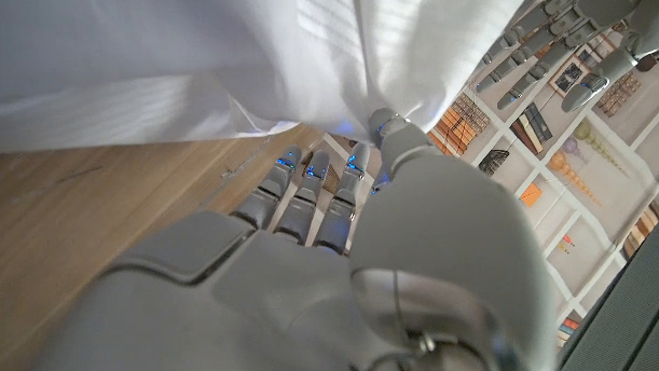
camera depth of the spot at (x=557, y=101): 66.3 cm
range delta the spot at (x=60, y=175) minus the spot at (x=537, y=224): -50.2 cm
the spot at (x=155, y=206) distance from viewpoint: 24.0 cm
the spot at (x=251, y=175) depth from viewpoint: 41.8 cm
